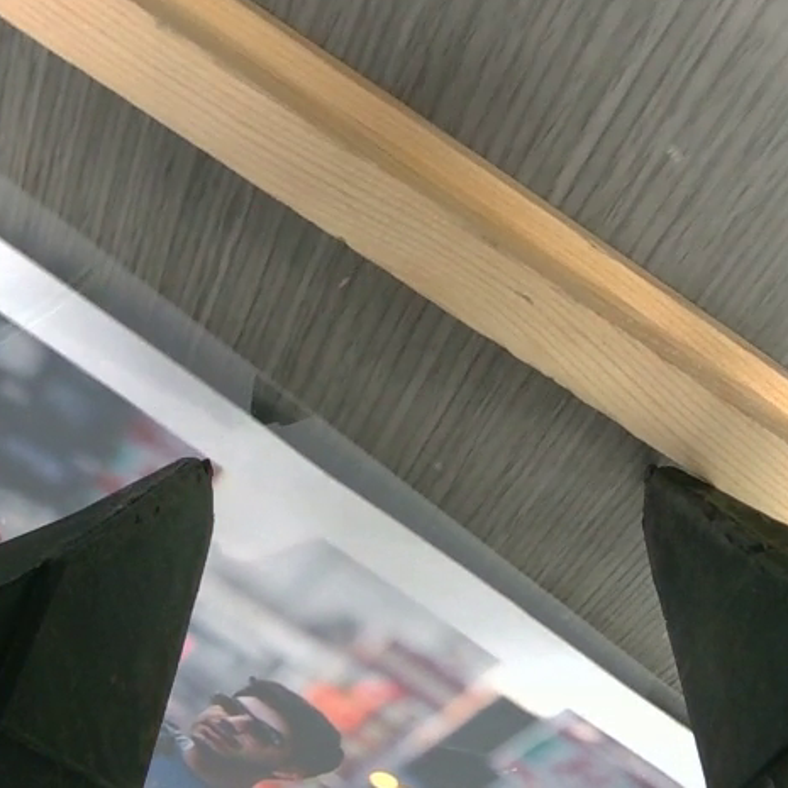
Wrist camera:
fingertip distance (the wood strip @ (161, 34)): 9 centimeters
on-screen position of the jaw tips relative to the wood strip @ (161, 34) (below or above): below
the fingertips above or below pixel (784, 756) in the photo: above
